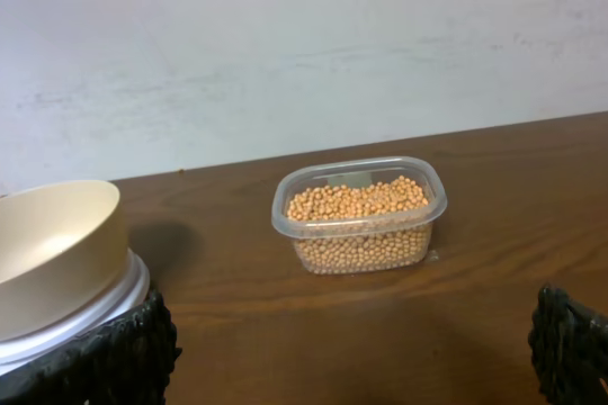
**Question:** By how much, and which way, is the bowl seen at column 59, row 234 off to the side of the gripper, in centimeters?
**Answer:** Just about 29.8 cm to the left.

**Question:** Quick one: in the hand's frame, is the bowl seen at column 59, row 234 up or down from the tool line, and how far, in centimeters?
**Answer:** It's 11.6 cm down in the gripper's frame.

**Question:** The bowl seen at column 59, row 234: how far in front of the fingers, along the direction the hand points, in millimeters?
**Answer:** I'd say 251 mm.

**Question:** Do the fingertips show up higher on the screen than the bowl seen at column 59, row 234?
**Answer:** No.

